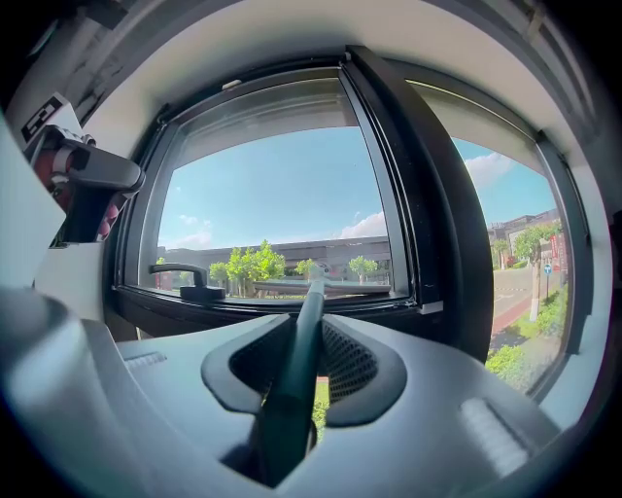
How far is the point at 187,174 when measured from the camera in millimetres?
452

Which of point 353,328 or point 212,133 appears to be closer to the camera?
point 353,328

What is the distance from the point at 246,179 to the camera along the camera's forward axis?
391mm

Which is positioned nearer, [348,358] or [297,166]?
[348,358]

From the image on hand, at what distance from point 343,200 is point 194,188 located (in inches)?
20.12

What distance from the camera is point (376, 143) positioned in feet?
0.795

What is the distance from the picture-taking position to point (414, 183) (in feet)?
0.602

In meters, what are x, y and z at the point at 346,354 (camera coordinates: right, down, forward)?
(0.022, 0.062, 0.072)

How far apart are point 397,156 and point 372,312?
0.240 metres

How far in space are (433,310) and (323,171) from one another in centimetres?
35.1

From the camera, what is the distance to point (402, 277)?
0.698 ft

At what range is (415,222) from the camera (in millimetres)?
182

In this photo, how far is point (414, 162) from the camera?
18.3 cm

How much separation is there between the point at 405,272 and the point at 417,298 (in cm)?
4.5

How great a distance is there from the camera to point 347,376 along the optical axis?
0.228 ft

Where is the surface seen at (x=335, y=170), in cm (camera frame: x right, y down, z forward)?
(6.6, -18.1, 32.9)

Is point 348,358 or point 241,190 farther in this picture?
point 241,190

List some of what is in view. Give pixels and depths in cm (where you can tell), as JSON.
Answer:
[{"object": "handle", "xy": [297, 374], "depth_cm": 6.9}, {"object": "pale blade", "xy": [312, 284]}]
